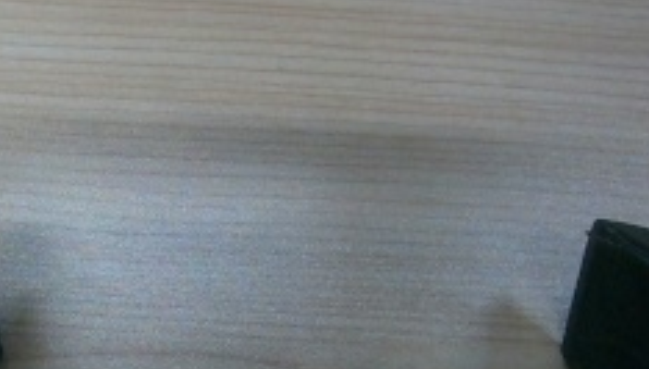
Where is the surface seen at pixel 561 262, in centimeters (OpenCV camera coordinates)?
(5.1, 1.7, 14.2)

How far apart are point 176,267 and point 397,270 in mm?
48

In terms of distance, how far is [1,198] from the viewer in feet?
0.415

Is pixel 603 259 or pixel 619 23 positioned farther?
pixel 619 23

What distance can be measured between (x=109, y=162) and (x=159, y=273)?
30 millimetres

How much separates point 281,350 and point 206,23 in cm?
8.6

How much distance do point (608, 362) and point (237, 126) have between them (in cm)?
8.9

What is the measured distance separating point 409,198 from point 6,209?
3.60 inches

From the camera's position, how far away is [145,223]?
5.11 inches

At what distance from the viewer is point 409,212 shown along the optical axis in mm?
142

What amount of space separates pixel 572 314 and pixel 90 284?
3.59 inches

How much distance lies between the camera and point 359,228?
138mm

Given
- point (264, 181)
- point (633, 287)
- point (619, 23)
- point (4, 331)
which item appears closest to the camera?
point (633, 287)

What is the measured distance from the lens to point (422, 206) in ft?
0.469

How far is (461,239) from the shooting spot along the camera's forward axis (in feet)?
0.461

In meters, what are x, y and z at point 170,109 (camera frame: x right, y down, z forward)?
(-0.038, -0.018, 0.144)

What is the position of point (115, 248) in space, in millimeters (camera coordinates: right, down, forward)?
(-46, 14, 126)

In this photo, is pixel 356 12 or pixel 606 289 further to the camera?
pixel 356 12

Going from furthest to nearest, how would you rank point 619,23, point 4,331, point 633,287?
point 619,23, point 4,331, point 633,287

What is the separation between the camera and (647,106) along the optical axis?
16.6 centimetres

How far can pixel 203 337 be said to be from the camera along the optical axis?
121 millimetres

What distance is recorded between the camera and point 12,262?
121 millimetres

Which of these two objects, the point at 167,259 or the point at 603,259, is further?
the point at 167,259
